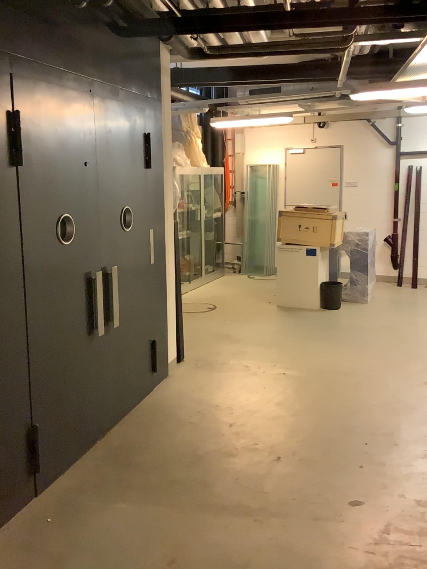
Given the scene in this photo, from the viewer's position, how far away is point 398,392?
192 inches

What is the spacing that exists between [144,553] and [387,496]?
1422 mm

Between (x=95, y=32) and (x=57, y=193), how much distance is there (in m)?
1.46

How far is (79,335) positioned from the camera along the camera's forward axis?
3.92 meters

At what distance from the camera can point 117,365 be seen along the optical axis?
177 inches

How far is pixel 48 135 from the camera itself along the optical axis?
133 inches

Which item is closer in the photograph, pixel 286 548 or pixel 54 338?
pixel 286 548

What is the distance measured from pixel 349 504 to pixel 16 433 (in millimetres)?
1905

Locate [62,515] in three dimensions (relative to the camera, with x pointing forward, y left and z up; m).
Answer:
(3.29, 0.83, -1.27)

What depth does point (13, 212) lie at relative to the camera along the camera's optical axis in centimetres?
313

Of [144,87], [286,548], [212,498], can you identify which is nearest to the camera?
[144,87]

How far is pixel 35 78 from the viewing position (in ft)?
7.59

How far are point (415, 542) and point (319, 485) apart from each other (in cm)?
67

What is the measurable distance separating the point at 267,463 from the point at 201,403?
1097mm

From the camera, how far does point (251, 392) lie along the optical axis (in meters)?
5.02

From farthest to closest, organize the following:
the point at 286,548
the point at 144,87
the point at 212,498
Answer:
the point at 212,498
the point at 286,548
the point at 144,87

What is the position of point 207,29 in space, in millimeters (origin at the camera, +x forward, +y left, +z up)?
(3415, 36, 1533)

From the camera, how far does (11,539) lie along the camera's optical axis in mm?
3081

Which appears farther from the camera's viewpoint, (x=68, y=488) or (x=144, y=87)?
(x=68, y=488)

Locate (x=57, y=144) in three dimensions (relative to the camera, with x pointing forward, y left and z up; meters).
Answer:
(3.48, 0.95, 0.85)

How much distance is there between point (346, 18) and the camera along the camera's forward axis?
3290mm

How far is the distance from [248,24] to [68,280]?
1935 mm
